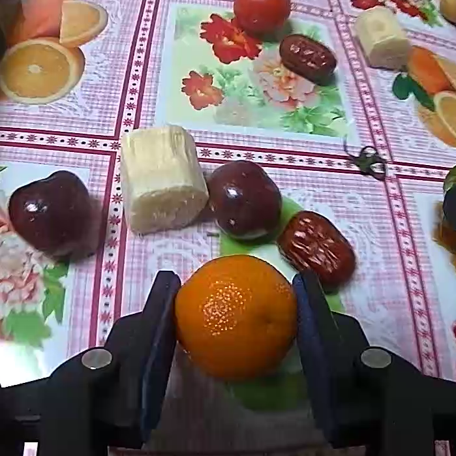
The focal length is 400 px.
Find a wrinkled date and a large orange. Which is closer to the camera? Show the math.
Wrinkled date: at (311, 244), depth ≈ 14.0 cm
Large orange: at (235, 308), depth ≈ 9.9 cm
Compare the depths: 9.9 < 14.0
Closer: large orange
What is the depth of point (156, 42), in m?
0.201
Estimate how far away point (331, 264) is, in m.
0.138
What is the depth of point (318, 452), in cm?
11.3
